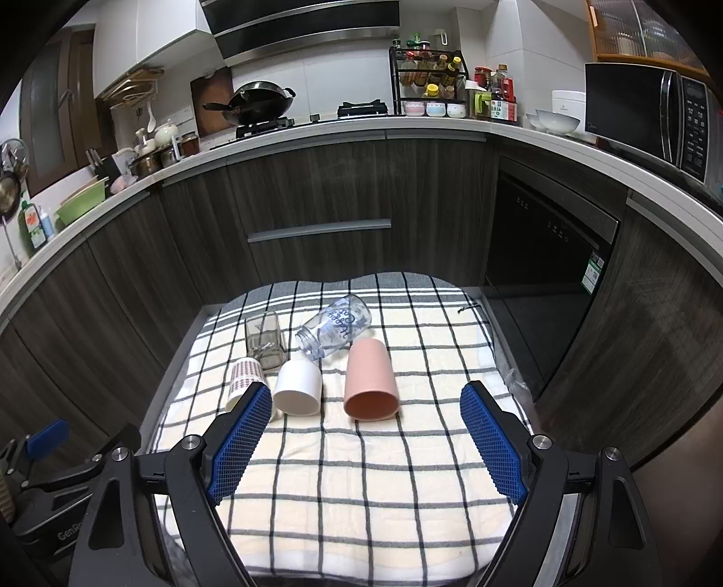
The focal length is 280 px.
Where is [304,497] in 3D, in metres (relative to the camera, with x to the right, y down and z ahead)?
(-0.077, 0.235, 0.286)

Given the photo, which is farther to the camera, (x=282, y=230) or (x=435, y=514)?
(x=282, y=230)

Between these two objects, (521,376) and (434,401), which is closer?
(434,401)

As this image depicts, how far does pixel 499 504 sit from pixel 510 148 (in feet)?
3.055

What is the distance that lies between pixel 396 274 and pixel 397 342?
0.699 feet

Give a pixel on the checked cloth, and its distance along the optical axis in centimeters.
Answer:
(353,473), 31.1 centimeters

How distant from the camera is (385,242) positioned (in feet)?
3.572

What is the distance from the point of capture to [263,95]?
2.679 feet

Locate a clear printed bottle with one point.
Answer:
(335, 325)

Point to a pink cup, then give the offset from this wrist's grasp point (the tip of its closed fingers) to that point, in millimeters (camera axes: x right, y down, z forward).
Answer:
(371, 382), offset (6, 54, 213)

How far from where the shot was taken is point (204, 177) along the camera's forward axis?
875mm

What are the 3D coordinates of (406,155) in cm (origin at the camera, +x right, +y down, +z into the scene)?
(14.0, -54.1, 85.8)

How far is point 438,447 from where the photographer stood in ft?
1.075

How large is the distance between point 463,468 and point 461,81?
1.457 metres

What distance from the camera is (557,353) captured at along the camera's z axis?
2.002 feet

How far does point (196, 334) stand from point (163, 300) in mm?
304

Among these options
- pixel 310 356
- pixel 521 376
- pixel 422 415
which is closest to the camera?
pixel 422 415

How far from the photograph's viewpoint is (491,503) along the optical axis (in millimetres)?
254

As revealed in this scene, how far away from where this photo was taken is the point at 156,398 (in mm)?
869

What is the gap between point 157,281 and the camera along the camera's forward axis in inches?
36.87
